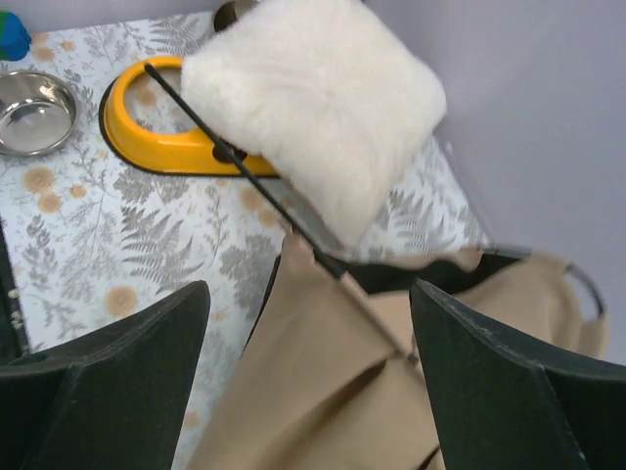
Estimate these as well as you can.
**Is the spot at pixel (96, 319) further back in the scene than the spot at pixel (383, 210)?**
Nope

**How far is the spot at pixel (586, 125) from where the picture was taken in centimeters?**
49.2 centimetres

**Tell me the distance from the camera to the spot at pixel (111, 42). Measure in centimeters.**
63.6 centimetres

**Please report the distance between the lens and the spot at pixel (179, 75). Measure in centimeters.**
64.0 centimetres

